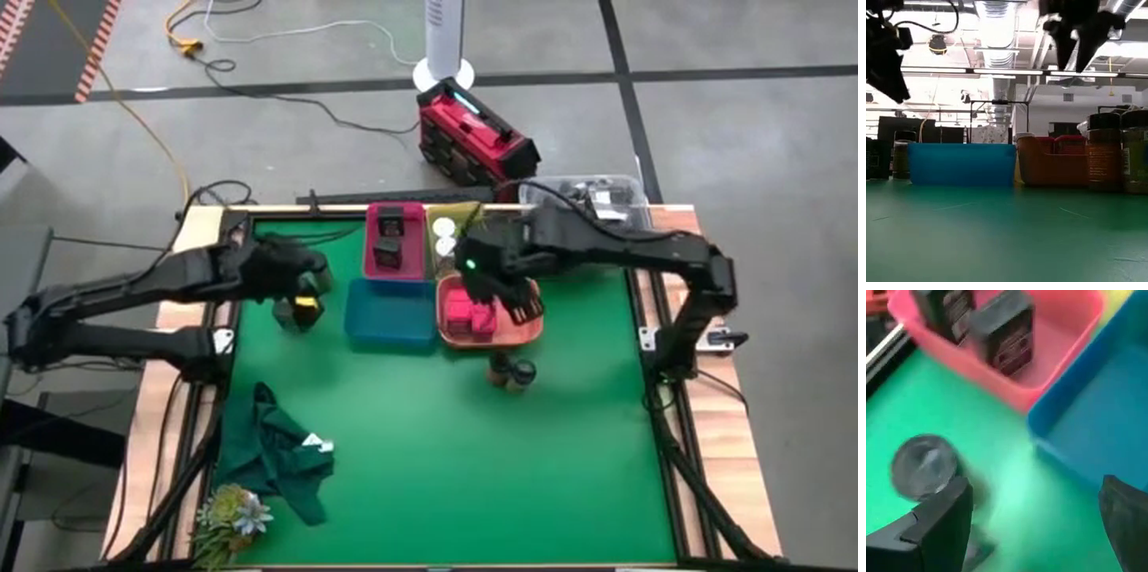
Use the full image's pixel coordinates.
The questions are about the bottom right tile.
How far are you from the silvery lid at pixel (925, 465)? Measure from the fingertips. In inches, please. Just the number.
3.6

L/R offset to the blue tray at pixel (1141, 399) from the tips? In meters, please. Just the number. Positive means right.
0.132

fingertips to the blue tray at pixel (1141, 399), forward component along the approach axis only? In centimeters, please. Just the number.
19.6

